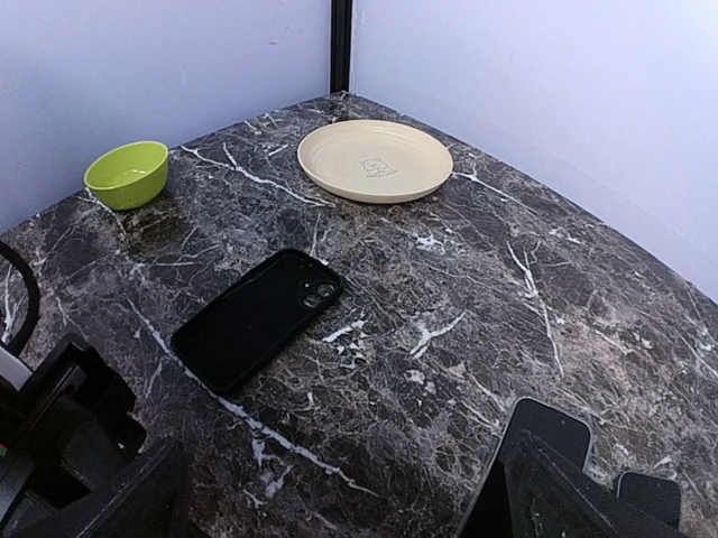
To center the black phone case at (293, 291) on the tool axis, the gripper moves 51 millimeters left and 78 millimeters down.
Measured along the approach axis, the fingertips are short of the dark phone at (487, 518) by 52 millimeters.
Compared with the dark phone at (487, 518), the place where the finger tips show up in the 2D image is higher.
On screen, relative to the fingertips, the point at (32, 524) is lower.
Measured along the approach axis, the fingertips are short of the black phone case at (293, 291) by 237 millimeters.
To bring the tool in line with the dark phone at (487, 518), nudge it right.
